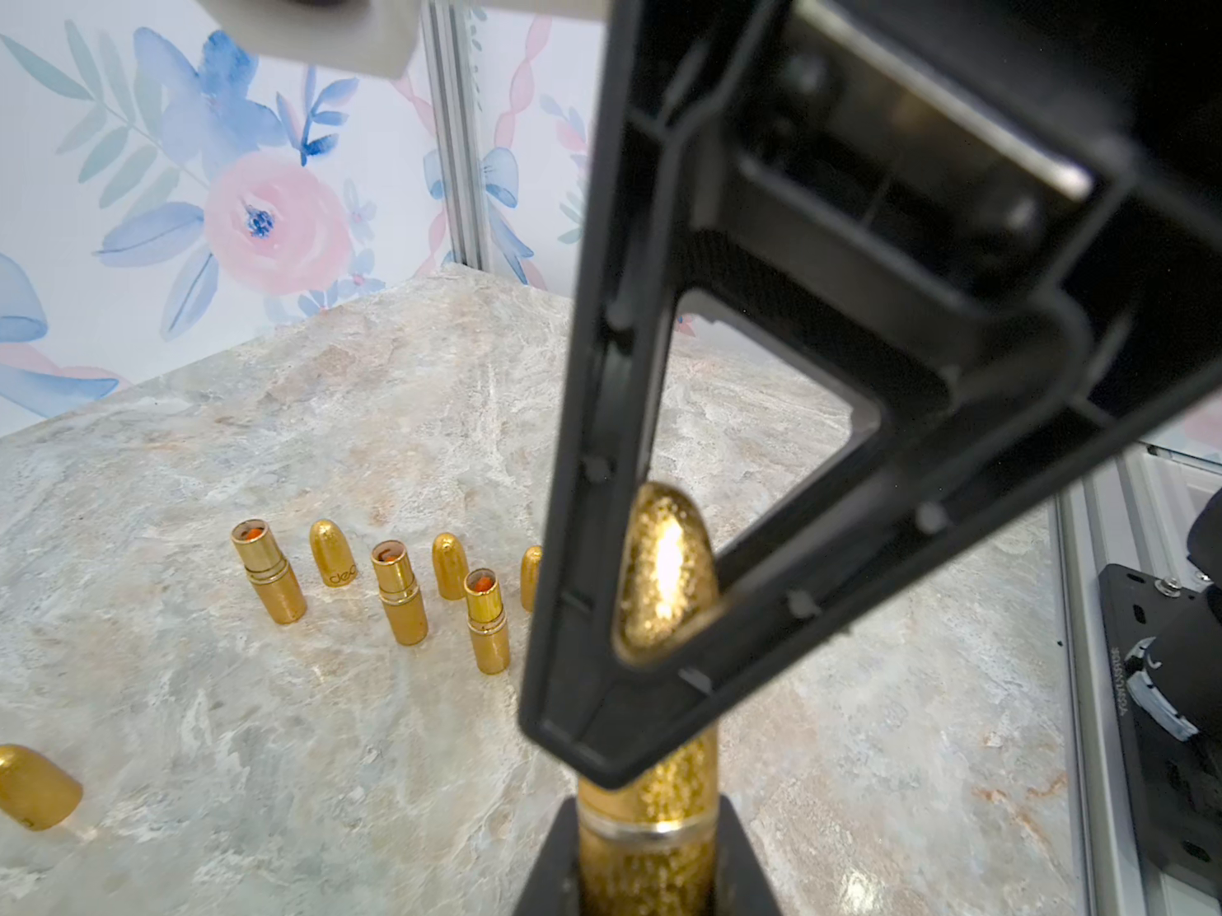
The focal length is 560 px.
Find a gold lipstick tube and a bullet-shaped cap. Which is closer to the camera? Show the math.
Gold lipstick tube: pixel (269, 571), depth ≈ 29.0 cm
Bullet-shaped cap: pixel (28, 787), depth ≈ 22.0 cm
Compare the depths: 22.0 < 29.0
Closer: bullet-shaped cap
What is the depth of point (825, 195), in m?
0.054
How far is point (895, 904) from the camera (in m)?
0.233
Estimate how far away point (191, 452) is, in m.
0.414
